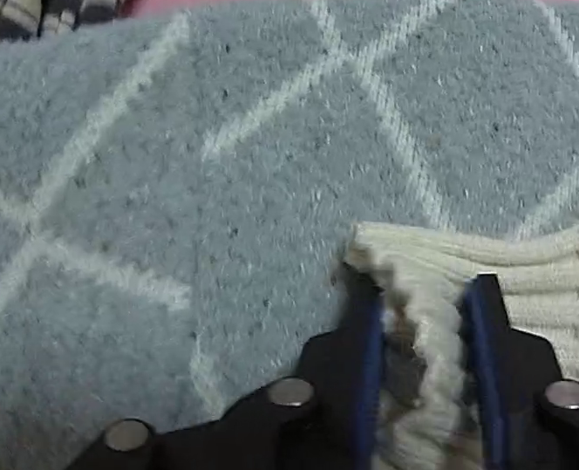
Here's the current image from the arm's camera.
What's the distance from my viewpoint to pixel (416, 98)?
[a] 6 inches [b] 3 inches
a
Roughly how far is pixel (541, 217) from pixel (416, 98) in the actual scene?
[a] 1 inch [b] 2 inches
b
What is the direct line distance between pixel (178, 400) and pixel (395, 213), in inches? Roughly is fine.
3 inches
